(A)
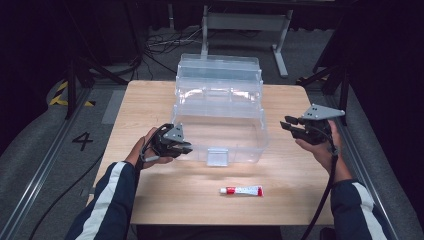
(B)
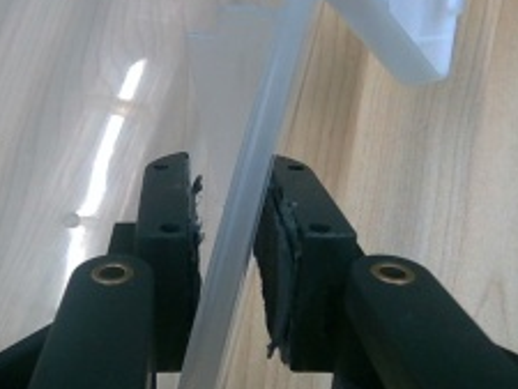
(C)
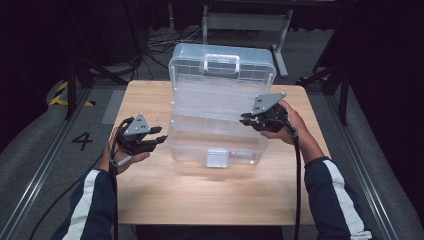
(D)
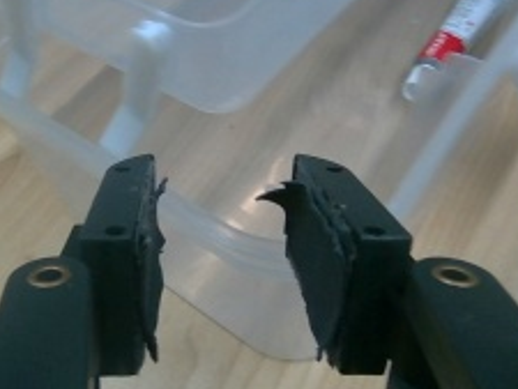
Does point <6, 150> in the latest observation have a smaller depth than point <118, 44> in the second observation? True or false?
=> False
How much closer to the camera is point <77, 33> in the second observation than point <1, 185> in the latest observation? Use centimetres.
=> 6.3cm
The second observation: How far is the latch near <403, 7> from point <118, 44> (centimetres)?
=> 12.7cm
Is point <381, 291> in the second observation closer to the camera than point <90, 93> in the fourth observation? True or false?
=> True
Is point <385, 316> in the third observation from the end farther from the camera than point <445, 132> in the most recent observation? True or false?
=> False
